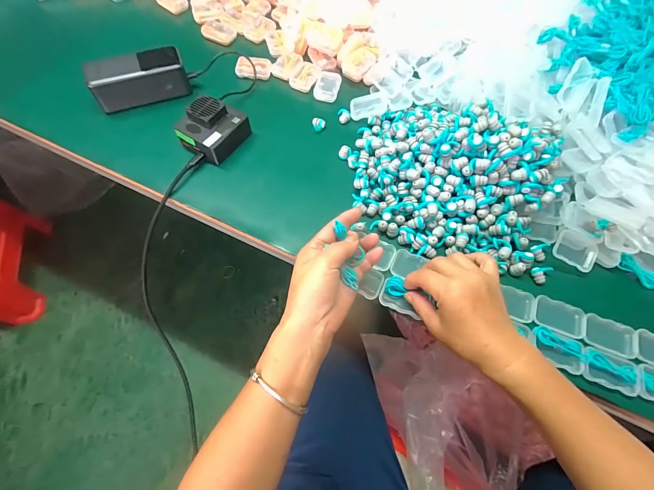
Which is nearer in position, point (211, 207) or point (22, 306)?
point (211, 207)

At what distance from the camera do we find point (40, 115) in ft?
1.808

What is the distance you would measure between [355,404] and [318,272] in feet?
0.942

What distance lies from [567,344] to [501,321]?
11.8 cm

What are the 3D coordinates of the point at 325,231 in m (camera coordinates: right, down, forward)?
(-0.001, -0.014, 0.340)

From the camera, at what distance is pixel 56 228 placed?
1.215 m

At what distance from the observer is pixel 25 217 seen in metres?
1.181

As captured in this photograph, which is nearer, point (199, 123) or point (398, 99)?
point (199, 123)

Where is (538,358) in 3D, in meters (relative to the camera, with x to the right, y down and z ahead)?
(0.188, 0.101, 0.286)

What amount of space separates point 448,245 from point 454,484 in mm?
380

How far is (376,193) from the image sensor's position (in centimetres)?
43.2

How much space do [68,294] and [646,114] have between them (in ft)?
4.935

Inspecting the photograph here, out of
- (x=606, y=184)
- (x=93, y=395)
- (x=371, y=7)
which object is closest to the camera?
(x=606, y=184)

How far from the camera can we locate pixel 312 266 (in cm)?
30.0

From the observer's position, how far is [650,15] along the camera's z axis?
426 millimetres

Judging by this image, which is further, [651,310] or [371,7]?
[371,7]

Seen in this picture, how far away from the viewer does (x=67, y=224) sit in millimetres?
1216

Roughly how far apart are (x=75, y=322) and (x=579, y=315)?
1350 mm

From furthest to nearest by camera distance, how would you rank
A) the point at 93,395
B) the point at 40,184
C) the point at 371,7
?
the point at 40,184
the point at 93,395
the point at 371,7

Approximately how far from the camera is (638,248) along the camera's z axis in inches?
15.24

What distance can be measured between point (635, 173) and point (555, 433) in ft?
1.028

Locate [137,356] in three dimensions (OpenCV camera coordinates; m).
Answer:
(-0.592, 0.349, 1.022)

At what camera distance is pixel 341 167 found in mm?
463
